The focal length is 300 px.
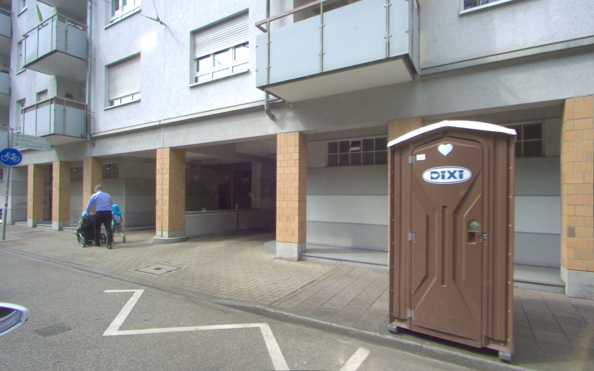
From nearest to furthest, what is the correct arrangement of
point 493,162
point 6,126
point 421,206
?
point 493,162 < point 421,206 < point 6,126

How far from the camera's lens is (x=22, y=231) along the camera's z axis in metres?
12.2

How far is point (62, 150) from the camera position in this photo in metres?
12.7

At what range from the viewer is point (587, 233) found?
4.32 metres

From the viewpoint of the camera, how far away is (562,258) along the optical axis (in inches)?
215

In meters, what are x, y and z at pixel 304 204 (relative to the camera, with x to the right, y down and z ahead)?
(0.16, 0.29, 6.99)

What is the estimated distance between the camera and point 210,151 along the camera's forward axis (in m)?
10.5

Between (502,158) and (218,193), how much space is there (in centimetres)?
1549

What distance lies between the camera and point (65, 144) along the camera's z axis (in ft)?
41.2

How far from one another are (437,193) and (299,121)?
4249 millimetres

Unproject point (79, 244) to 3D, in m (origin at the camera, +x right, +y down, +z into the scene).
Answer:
(-6.61, 1.56, 9.21)

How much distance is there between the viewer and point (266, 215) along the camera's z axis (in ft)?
43.7

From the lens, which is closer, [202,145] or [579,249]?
[579,249]

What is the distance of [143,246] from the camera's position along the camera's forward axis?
8718 millimetres

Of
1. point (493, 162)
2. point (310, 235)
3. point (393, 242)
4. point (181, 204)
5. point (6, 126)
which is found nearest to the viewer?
point (493, 162)

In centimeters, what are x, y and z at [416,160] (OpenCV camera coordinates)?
(127, -31, 323)

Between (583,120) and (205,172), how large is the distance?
14877 millimetres

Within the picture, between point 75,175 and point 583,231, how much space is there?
18.5 meters

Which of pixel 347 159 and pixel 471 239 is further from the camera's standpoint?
pixel 347 159

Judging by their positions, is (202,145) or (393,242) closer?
(393,242)

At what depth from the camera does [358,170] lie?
293 inches

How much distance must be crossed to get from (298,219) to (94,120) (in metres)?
9.44

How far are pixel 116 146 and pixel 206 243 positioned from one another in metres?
5.08
